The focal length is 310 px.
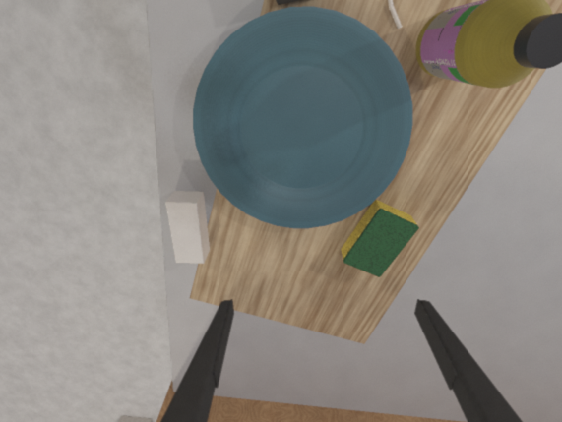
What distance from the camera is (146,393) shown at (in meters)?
1.78

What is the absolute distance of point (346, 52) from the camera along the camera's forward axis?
318 millimetres

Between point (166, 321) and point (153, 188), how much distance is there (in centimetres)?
69.5

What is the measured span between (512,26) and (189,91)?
296 mm

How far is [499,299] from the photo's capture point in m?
0.47

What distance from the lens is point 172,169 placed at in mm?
398

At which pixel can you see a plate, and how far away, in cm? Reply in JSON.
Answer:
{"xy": [302, 117], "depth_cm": 35.6}

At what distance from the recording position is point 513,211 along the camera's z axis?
15.95 inches

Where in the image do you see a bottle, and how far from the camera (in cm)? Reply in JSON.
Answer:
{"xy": [496, 40], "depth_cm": 21.1}

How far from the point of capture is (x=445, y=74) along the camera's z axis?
28.2 cm

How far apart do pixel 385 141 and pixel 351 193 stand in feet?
0.24

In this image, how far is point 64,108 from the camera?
1.06 metres

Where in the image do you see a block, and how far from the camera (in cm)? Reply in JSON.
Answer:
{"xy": [188, 226], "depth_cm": 39.5}

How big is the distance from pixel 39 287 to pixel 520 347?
1.76 meters

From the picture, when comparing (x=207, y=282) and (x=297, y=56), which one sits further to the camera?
(x=207, y=282)

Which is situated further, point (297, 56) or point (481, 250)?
point (481, 250)

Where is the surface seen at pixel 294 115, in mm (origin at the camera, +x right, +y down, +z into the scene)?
(16, -109, 356)

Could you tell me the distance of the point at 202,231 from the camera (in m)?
0.41

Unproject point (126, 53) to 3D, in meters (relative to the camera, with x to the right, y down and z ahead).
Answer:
(-0.477, -0.487, 0.974)

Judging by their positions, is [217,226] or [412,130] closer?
[412,130]

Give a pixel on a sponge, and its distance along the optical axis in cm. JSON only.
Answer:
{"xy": [378, 238], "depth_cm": 39.5}
